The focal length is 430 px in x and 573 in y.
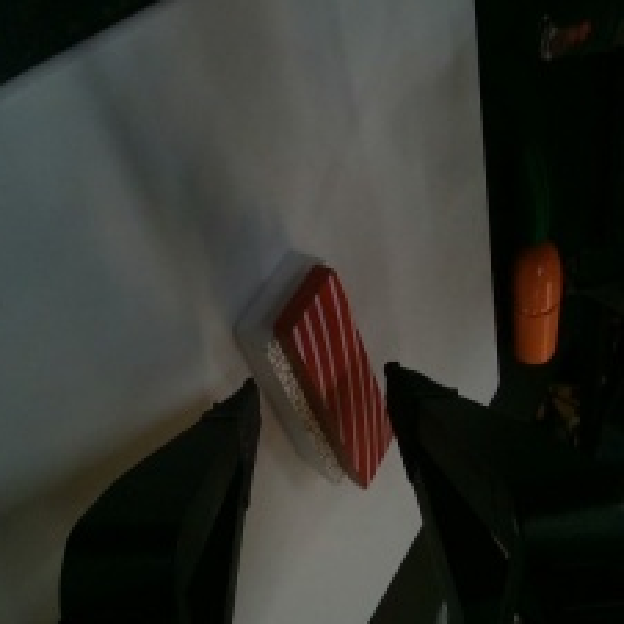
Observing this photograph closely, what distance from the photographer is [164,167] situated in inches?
5.37

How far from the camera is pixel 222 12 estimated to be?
0.139 m

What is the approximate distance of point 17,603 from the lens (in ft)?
0.433

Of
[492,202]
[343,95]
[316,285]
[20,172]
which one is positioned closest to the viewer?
[20,172]

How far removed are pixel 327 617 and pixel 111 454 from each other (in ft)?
0.516

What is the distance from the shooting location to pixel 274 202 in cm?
16.7

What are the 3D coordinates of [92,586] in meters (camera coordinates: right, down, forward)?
(-0.035, 0.033, 0.069)

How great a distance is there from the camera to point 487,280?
294mm

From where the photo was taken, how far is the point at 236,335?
0.533 ft

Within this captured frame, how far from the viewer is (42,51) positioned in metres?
0.112

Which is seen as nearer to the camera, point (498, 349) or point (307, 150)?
point (307, 150)

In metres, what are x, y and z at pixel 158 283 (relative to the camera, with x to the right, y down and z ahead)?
(-0.050, -0.007, 0.142)

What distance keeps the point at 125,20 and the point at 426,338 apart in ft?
0.639

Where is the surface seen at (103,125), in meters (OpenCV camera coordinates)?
(-0.059, -0.040, 0.123)

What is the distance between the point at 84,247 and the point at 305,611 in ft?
0.593

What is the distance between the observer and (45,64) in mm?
112

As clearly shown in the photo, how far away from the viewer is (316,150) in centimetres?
17.5

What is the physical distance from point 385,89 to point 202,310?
11.1cm

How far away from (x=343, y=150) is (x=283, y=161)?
3.2 centimetres

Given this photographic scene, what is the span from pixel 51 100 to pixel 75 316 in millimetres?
45

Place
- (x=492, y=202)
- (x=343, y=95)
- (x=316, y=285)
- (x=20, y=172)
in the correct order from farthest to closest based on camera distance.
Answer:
(x=492, y=202) → (x=343, y=95) → (x=316, y=285) → (x=20, y=172)

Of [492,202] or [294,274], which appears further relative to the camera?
[492,202]

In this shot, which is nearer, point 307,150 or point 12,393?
point 12,393
